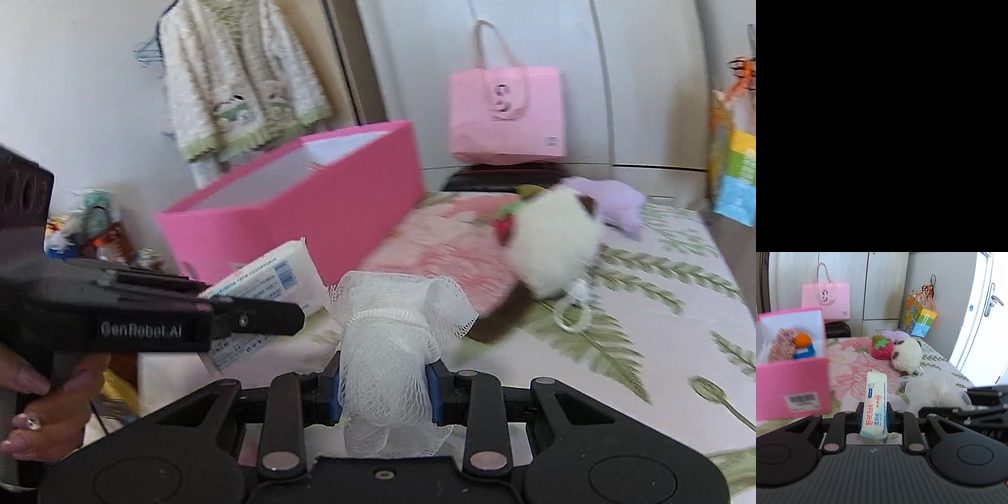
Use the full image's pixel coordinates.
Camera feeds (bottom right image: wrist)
How far apart are the bed at 852,360 and the spot at 757,374 in real space, point to point, in centimeters?
Approx. 24.7 centimeters.
How far apart are the pink box at 774,385 and the orange ball at 802,339 in real space, point to point, in centimeters?
Approx. 19.7 centimeters.
How far apart are the wipes pack at 875,401 and the spot at 826,259 in real space, point to point, in centimeters?
Approx. 101.5 centimeters.
How far apart are the spot at 970,367 and the spot at 976,414 in real space, point to point, in centimeters?
Approx. 93.7 centimeters.
How far apart are the spot at 827,416 and the spot at 775,403 in real space, point to point, in centimeters?
Approx. 8.7 centimeters.
